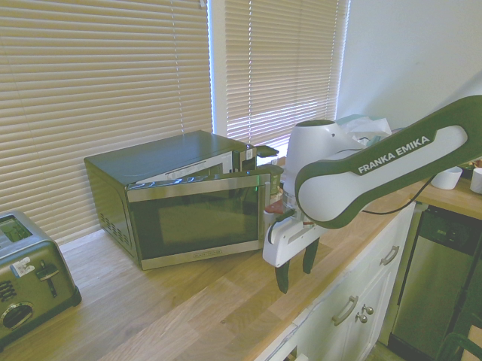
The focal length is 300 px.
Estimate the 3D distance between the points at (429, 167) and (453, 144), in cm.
3.2
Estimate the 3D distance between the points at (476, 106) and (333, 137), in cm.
20.6
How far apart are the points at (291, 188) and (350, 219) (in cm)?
15.7
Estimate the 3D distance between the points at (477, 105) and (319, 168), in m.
0.178
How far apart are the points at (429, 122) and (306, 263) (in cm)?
42.9
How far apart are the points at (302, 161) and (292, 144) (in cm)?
3.4
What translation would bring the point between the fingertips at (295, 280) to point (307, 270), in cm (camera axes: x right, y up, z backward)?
3.1, 1.5, -2.1
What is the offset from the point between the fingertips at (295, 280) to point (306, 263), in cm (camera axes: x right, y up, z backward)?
2.8, 3.1, -1.7
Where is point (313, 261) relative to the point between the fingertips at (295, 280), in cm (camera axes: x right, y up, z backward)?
4.2, 3.8, -1.2
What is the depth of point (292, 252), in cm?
56.6
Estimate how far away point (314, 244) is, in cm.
64.2
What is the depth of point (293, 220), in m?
0.555
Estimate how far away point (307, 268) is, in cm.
67.3
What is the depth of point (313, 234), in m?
0.608
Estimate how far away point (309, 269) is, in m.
0.669
